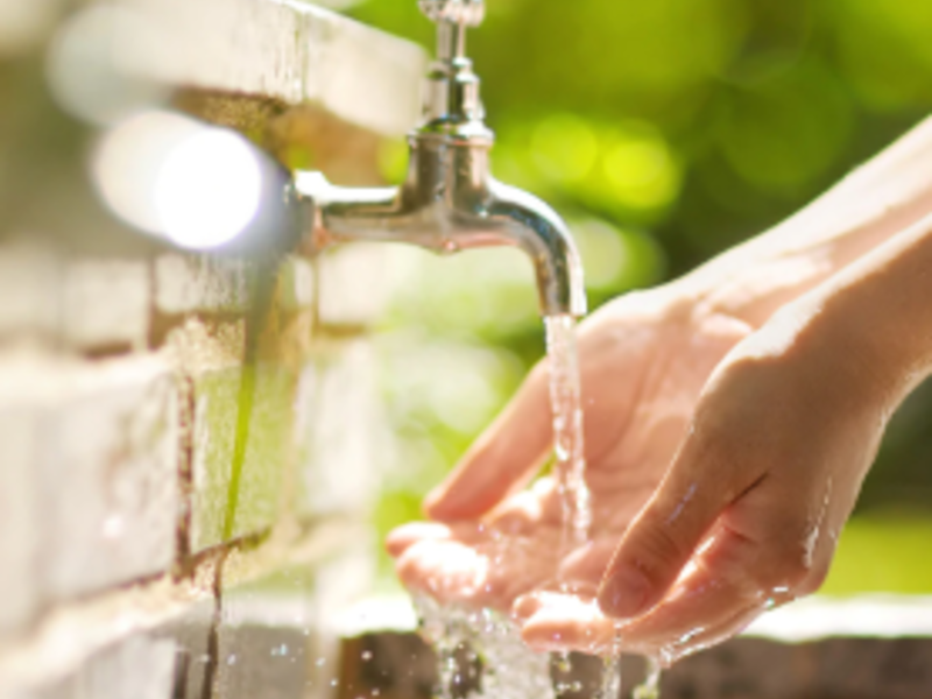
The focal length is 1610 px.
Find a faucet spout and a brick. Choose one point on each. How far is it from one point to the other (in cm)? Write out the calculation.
Faucet spout: pixel (451, 218), depth ≈ 56.3 cm
Brick: pixel (108, 474), depth ≈ 47.2 cm
Offset in the image plane ≈ 12.9 cm
Depth offset = 56.3 - 47.2 = 9.1 cm
Total distance = sqrt(offset in the image plane^2 + depth offset^2) = sqrt(12.9^2 + 9.1^2) = 15.8 cm
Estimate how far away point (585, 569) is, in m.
0.582
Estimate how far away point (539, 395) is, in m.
0.670
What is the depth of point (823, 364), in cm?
51.5
